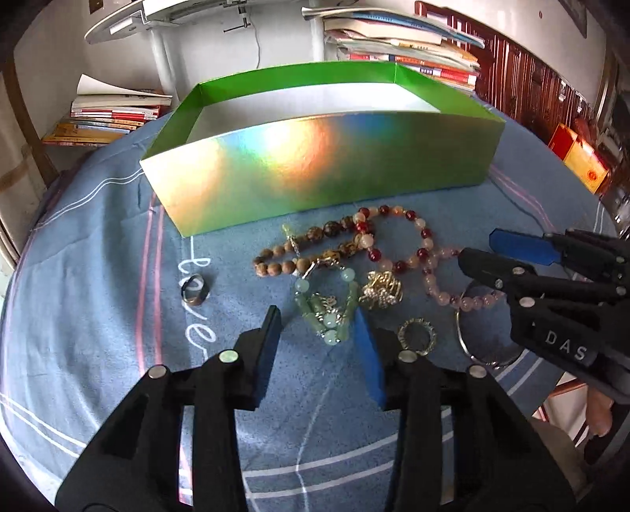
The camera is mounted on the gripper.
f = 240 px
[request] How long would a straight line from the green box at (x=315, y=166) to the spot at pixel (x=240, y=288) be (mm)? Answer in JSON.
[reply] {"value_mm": 89}
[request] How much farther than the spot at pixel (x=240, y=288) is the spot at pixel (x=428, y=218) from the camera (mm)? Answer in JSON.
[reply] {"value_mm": 28}
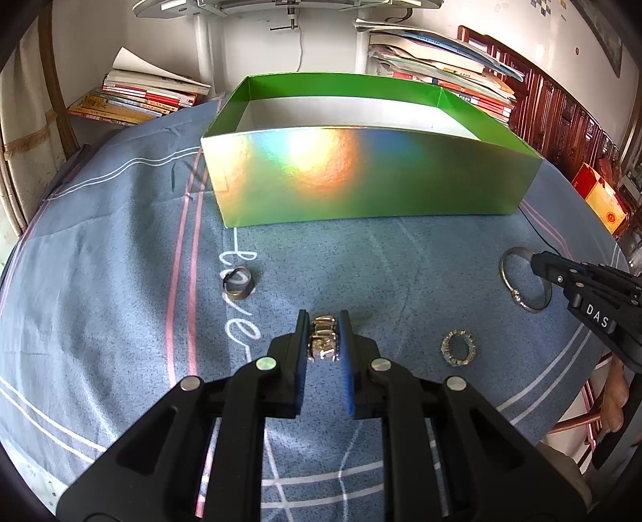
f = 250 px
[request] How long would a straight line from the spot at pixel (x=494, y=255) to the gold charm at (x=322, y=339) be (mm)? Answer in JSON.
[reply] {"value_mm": 157}
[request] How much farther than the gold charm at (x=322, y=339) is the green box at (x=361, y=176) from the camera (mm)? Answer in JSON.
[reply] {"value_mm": 40}
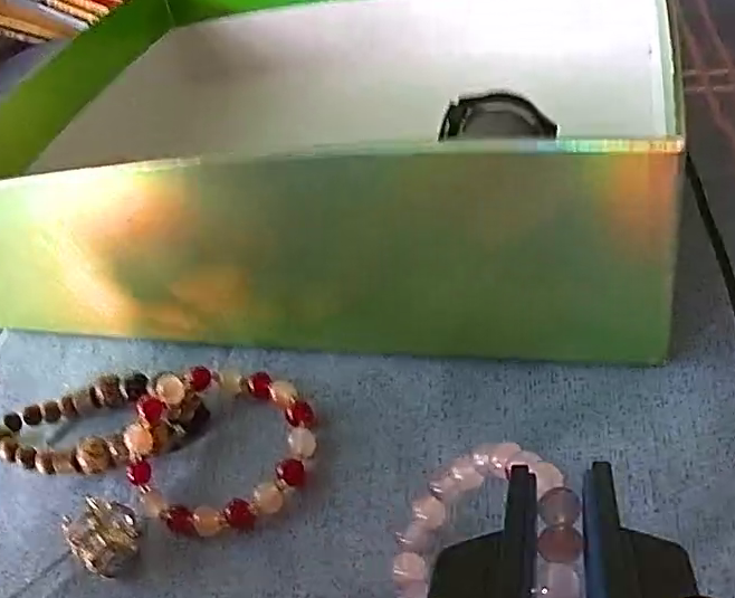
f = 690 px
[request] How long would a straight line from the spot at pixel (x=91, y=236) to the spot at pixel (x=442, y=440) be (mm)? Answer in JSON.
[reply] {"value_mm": 125}
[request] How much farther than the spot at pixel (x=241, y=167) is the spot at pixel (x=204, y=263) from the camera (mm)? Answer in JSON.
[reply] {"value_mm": 32}
